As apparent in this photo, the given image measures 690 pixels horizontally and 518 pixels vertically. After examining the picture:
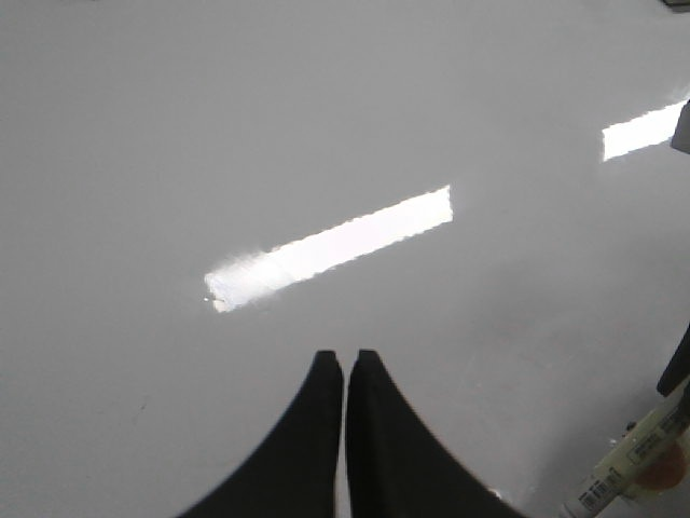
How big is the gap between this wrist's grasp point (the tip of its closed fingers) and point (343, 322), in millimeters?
230

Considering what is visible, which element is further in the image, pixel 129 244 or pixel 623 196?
pixel 623 196

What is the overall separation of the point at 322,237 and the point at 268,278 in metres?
0.050

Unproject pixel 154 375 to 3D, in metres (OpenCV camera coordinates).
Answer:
(-0.112, 0.081, 0.315)

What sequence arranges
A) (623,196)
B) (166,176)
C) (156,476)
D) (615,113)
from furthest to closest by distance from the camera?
(615,113)
(623,196)
(166,176)
(156,476)

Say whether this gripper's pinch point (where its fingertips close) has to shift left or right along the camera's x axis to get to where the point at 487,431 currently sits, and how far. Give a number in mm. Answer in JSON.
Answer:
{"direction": "right", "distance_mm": 85}

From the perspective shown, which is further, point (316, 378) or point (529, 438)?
point (529, 438)

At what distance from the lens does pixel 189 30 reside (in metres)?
0.484

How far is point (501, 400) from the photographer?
0.328 metres

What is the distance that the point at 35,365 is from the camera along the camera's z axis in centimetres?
31.0

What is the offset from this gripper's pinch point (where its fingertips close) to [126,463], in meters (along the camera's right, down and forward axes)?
(-0.117, 0.088, 0.172)

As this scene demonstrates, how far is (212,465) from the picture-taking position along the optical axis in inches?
11.49

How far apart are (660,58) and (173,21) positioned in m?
0.476

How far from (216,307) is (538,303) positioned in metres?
0.218

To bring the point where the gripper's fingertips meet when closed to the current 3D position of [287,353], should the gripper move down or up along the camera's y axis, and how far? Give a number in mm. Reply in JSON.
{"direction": "down", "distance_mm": 39}

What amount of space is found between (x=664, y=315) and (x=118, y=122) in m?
0.425

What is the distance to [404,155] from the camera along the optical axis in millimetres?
432

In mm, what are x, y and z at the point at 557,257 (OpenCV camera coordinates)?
(156, 15, 392)

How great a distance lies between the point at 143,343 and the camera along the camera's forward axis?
32.4cm

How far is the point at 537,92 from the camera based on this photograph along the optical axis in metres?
0.493

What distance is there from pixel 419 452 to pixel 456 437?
0.259 m

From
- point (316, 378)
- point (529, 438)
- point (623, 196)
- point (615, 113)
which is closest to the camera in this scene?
point (316, 378)

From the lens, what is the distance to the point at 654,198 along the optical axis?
435mm

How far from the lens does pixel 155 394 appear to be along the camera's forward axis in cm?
30.9

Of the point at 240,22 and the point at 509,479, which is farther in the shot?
the point at 240,22

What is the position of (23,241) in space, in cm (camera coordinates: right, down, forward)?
(-21.1, 0.2, 35.1)

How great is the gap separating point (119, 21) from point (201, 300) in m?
0.291
